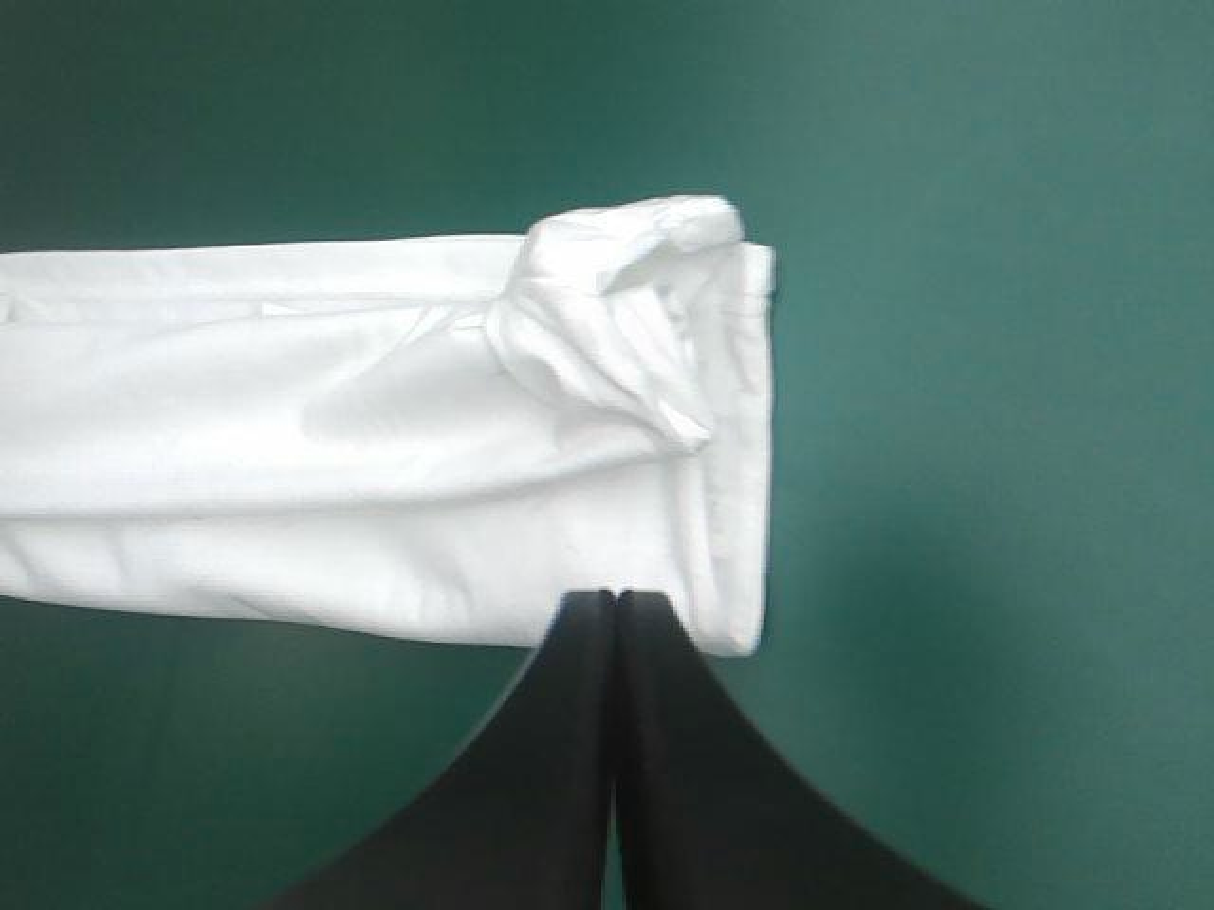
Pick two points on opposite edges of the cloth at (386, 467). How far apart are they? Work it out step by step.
Actual size ≈ 14.5 cm
Edges: (386, 241), (386, 634)
Size in the image = 634 - 241 = 393 px
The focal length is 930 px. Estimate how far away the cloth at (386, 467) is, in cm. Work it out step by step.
Depth = focal length · actual size / size in the image = 930 · 14.5 / 393 = 34.3 cm
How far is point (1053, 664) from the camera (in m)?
0.271
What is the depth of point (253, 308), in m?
0.370
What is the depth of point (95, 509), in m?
0.380
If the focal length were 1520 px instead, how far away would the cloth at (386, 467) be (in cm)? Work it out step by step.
Depth = focal length · actual size / size in the image = 1520 · 14.5 / 393 = 56.1 cm
